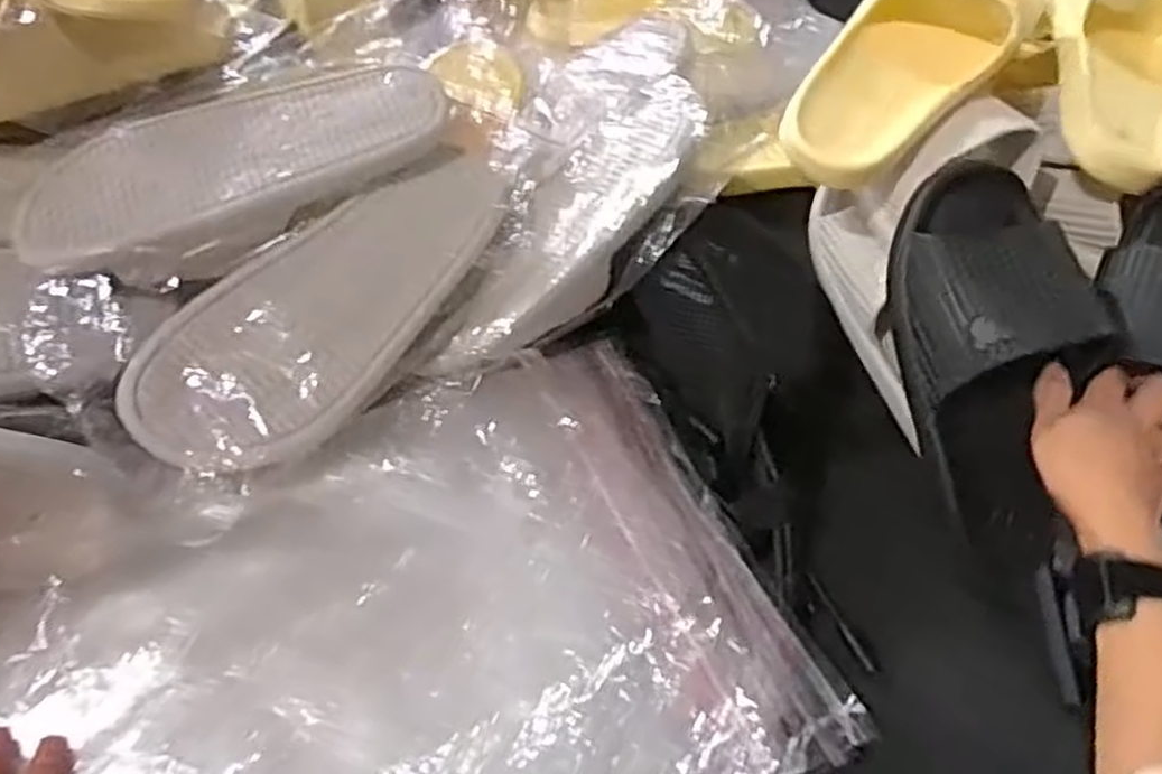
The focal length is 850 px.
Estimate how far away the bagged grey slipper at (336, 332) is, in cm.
53.8
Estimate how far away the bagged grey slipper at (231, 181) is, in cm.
53.4
